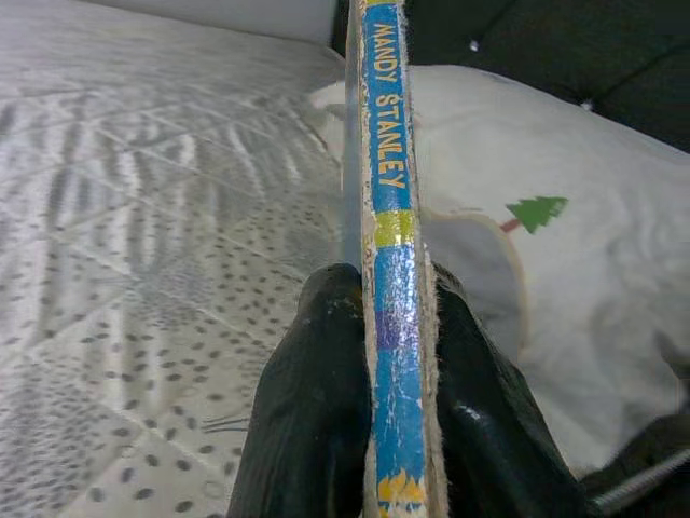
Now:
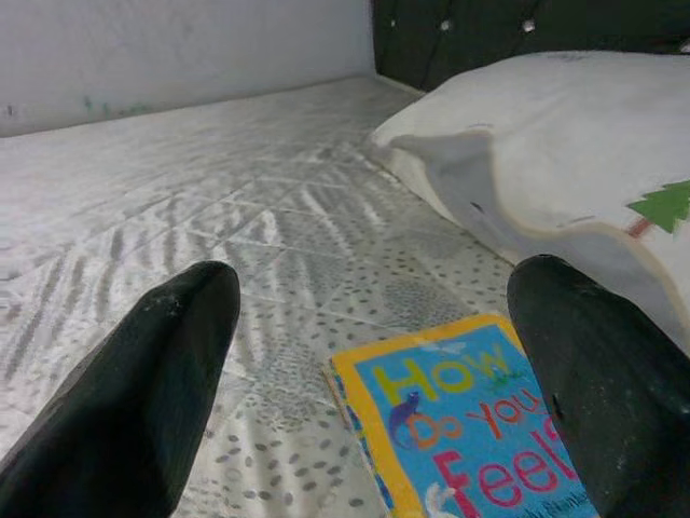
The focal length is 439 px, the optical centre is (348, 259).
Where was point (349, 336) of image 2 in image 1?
[244, 262]
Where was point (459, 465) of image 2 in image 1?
hidden
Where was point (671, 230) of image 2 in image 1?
[532, 232]
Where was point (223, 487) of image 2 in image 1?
[84, 364]
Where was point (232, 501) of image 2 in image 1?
[90, 377]
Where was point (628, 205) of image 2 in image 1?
[507, 206]
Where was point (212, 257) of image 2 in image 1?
[118, 161]
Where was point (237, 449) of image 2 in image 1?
[106, 335]
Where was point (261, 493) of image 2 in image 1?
[123, 375]
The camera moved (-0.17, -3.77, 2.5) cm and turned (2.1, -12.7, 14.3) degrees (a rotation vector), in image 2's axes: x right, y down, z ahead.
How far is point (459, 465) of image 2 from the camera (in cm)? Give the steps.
In image 1: hidden, so can't triangulate
Depth by eye ≈ 28.4 cm
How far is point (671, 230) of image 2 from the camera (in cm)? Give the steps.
In image 1: (532, 232)
Lens distortion: small
Without the rotation = (532, 232) rotated by (-2.1, 12.7, -14.3) degrees = (646, 182)
Disparity in y = 182 - 230 = -48 px
Pixels from centre = 182 - 259 = -77 px
Depth = (focal length × move down - pixels from centre × move ahead) / disparity = (439 × (-3.77) - (-77) × 2.5) / (-48) = (-1655.03 - (-192.5)) / (-48) = -1462.53 / (-48) = 30.5 cm
